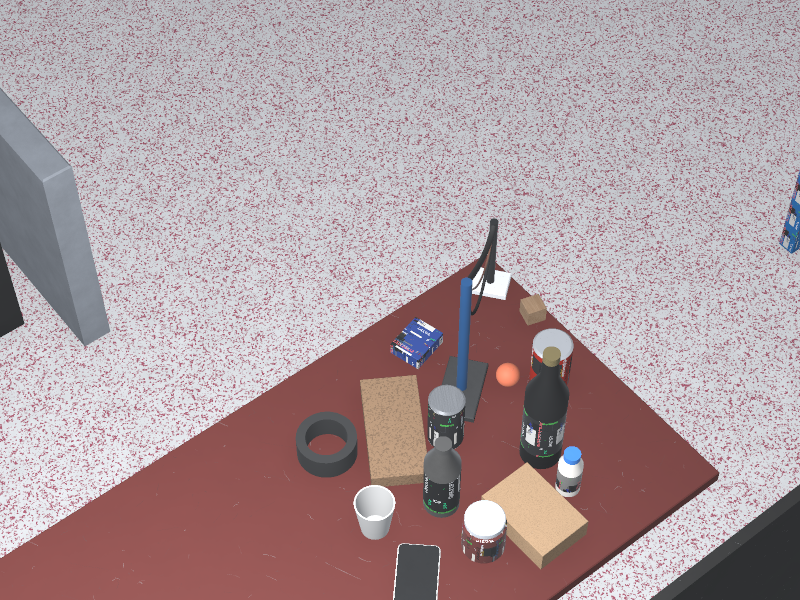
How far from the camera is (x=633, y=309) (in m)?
3.978

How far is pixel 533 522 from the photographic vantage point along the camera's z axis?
9.394ft

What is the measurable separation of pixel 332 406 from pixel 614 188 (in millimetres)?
1410

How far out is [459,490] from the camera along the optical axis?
113.81 inches

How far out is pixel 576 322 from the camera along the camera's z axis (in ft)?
12.973

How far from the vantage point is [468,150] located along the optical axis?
14.092 feet

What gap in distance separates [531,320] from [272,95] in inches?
58.92

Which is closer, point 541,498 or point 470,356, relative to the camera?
point 541,498

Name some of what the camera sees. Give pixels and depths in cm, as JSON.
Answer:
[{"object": "block", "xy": [533, 309], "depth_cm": 315.7}, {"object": "bottle", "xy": [544, 414], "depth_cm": 284.6}]

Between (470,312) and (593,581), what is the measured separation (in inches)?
35.79

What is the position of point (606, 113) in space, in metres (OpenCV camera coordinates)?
(0.543, -0.490, 4.375)

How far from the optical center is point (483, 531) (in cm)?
279.6

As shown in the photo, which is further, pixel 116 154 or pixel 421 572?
pixel 116 154

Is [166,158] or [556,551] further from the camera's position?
[166,158]

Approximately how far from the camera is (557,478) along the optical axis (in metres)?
2.929

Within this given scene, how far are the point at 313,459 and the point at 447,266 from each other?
1207 mm

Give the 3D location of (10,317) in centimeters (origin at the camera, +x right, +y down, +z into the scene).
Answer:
(-91.3, 4.1, 390.2)

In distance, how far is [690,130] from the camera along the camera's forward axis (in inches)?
170.75
